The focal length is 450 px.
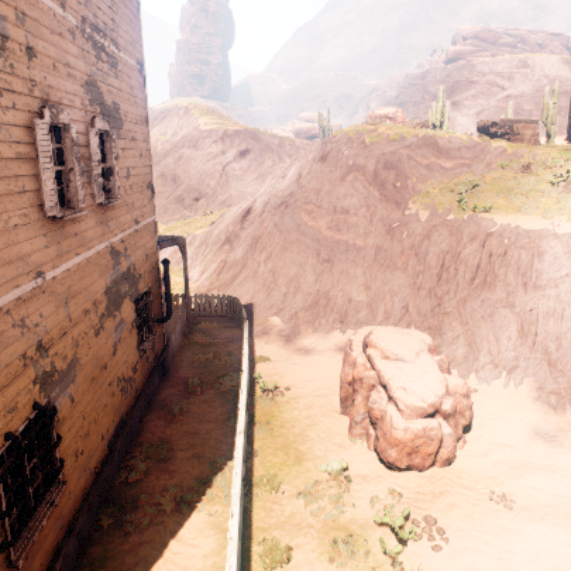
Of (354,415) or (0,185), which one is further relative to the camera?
(354,415)

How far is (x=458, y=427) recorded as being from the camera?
34.3ft

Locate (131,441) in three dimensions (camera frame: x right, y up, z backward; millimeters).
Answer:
(-3573, -3686, -11663)

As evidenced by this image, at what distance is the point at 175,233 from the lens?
30810 mm

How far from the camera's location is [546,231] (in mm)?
13910

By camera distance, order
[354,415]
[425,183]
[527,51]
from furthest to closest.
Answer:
[527,51]
[425,183]
[354,415]

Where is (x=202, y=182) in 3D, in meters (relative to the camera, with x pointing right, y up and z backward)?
(-8.04, 10.49, -45.97)

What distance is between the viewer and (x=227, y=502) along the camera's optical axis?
9.45 meters

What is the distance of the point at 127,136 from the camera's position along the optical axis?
11031 millimetres

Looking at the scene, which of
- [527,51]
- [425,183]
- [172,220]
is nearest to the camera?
[425,183]

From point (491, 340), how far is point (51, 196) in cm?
1236

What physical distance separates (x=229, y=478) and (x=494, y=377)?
8114 mm

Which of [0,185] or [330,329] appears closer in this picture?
[0,185]

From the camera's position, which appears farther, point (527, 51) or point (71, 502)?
point (527, 51)

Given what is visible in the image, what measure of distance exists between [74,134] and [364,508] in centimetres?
865

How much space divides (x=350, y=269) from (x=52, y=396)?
42.2ft

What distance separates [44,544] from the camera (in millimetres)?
7123

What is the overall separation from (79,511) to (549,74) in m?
61.9

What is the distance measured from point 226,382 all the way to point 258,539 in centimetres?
598

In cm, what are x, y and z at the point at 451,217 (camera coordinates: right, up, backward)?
(657, 269, -1685)

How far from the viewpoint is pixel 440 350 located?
14.3m

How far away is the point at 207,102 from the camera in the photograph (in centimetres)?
7211

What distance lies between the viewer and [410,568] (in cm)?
761
